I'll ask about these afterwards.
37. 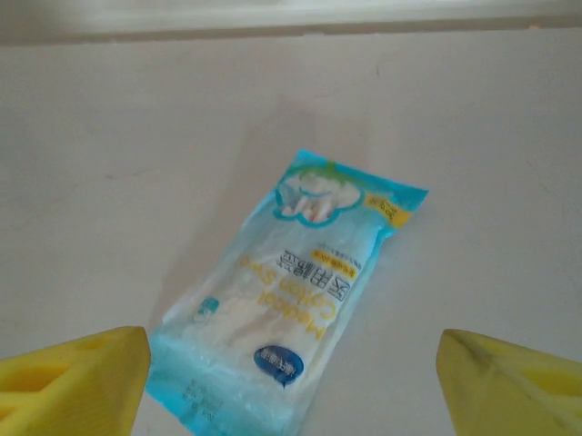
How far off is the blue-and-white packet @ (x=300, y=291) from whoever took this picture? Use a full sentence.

From the viewpoint of this photo, the blue-and-white packet @ (x=300, y=291) is 0.189 m away.

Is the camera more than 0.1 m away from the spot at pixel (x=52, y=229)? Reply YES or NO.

YES

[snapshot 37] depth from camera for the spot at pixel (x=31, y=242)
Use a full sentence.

The distance from the camera to the spot at pixel (x=31, y=242) is 0.252 m.

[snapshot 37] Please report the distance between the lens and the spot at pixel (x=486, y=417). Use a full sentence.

The spot at pixel (x=486, y=417) is at a depth of 0.073 m.

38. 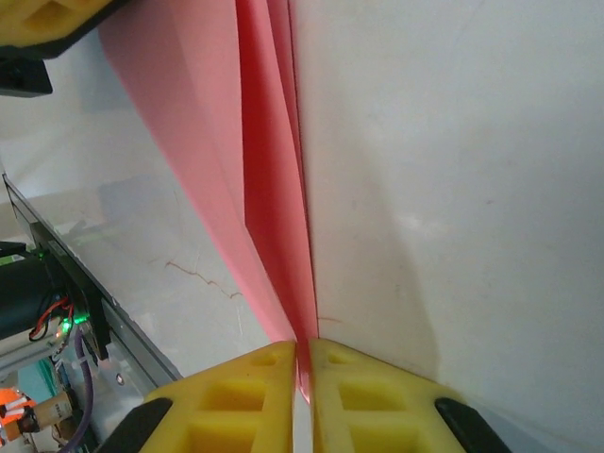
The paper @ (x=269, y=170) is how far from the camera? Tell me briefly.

Measured from the camera, the paper @ (x=269, y=170) is 0.084 m away.

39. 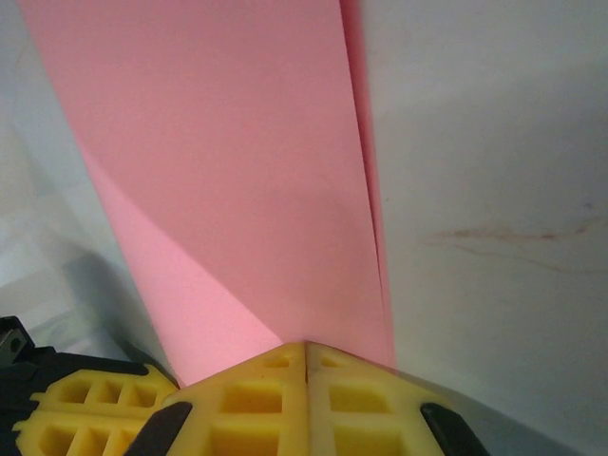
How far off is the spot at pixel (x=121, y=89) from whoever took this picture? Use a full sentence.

By my estimate, the spot at pixel (x=121, y=89) is 0.098 m from the camera.

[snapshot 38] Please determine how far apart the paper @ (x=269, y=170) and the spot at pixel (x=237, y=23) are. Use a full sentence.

The spot at pixel (x=237, y=23) lies at a distance from the paper @ (x=269, y=170) of about 0.031 m.

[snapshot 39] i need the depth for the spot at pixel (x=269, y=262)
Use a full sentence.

The distance from the camera to the spot at pixel (x=269, y=262) is 0.087 m.

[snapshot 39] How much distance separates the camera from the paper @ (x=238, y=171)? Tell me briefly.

The paper @ (x=238, y=171) sits 0.082 m from the camera.

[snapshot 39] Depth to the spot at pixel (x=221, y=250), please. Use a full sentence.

The z-distance from the camera to the spot at pixel (x=221, y=250) is 0.098 m.

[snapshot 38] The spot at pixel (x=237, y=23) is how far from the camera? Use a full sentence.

The spot at pixel (x=237, y=23) is at a depth of 0.077 m.

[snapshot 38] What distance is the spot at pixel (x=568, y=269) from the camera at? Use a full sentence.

The camera's distance to the spot at pixel (x=568, y=269) comes out to 0.048 m.

